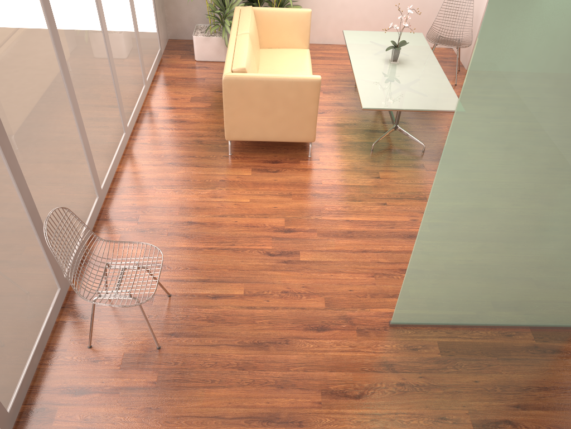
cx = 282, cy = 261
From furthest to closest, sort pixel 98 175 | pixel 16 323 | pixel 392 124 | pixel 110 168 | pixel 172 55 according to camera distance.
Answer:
pixel 172 55
pixel 392 124
pixel 110 168
pixel 98 175
pixel 16 323

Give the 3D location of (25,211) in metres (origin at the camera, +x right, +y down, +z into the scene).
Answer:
(-1.50, -0.30, 2.88)

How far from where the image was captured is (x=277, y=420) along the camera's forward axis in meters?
2.87

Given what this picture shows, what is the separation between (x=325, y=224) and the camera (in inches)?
163

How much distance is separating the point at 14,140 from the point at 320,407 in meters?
2.32

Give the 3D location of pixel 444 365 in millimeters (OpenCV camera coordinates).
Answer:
(1047, 662, 3179)

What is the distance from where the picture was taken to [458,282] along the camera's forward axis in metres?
3.09

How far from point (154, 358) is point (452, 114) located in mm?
4305

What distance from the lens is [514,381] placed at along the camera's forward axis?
10.2 feet

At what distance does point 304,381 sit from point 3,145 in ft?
7.08

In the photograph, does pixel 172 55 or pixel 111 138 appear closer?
pixel 111 138

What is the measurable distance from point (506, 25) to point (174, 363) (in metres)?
2.52

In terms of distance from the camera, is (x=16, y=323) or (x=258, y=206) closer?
(x=16, y=323)

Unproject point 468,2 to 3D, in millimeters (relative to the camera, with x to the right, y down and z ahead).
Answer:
(2224, -3095, 5872)

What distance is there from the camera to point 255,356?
3178mm

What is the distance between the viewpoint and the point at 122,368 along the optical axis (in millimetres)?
3082

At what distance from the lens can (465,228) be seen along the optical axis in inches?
109

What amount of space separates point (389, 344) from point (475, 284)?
673mm

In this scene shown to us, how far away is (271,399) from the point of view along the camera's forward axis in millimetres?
2963

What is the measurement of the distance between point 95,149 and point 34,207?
1.20 m

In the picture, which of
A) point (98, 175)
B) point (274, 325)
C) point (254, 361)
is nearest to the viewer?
point (254, 361)

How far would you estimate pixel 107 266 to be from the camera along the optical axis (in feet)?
10.3

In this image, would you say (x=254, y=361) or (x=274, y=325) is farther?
(x=274, y=325)
